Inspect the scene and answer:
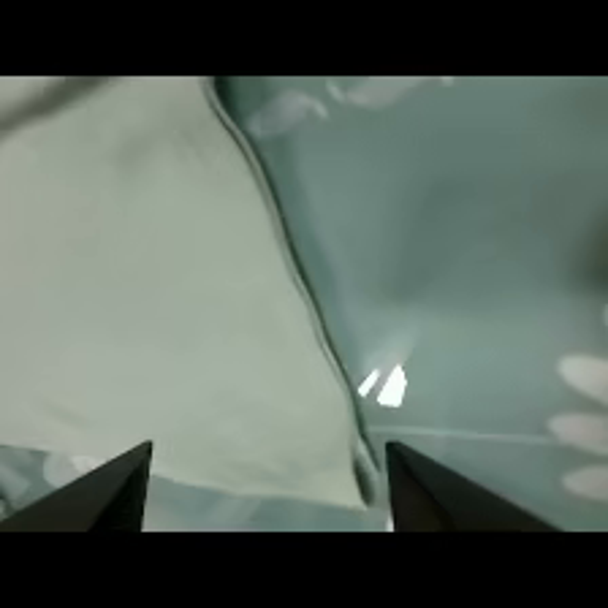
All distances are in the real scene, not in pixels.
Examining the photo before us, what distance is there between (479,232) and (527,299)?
0.077 feet

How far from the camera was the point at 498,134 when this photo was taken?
15.3cm

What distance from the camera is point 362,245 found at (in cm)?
19.3

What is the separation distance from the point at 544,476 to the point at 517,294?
0.068m

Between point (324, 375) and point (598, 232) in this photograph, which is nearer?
point (598, 232)

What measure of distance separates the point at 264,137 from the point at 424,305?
0.236 feet

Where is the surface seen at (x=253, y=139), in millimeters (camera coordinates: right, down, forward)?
(-3, -62, 195)

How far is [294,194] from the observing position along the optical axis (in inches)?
7.75

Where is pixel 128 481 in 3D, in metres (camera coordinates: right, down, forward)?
(-0.037, 0.039, 0.168)

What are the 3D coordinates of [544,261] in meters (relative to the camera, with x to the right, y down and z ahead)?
(0.074, -0.020, 0.164)

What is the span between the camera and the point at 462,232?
0.565 feet

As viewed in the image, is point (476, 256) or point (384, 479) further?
point (384, 479)

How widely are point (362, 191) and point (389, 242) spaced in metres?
0.018

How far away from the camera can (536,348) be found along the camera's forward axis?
18.0 centimetres

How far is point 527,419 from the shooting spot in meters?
0.194

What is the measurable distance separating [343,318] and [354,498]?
91 mm

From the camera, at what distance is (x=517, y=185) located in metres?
0.157

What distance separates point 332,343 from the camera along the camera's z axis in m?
0.223

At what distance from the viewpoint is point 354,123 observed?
0.568ft

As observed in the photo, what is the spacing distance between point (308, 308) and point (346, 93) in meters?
0.076
